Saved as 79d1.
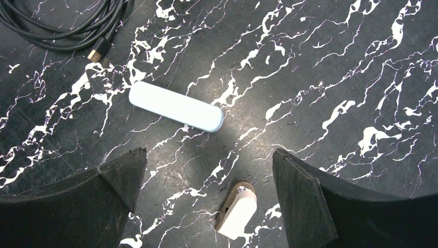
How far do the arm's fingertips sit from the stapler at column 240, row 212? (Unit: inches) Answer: 4.7 inches
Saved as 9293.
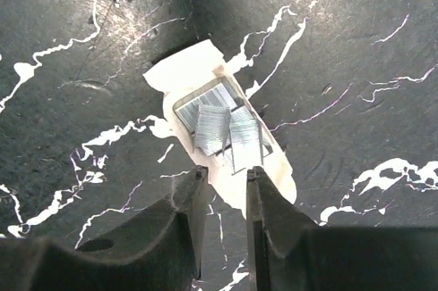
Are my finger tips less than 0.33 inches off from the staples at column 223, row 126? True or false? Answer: false
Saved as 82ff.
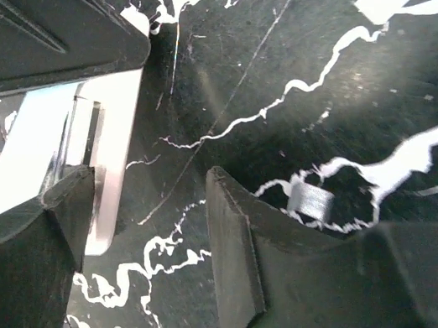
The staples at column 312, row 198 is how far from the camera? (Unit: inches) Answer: 5.0 inches
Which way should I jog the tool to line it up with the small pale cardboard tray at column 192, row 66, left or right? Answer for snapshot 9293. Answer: left
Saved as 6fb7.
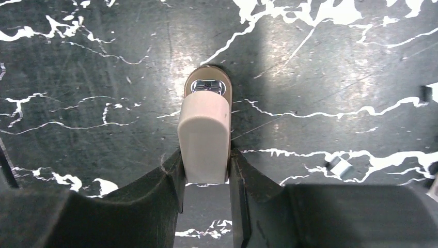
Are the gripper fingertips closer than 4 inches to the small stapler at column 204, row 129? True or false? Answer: true
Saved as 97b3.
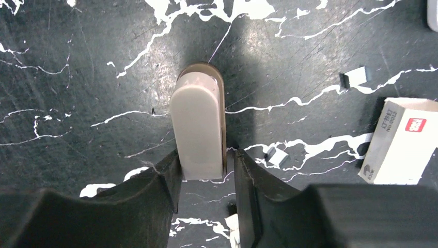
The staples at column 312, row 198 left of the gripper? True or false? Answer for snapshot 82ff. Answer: false
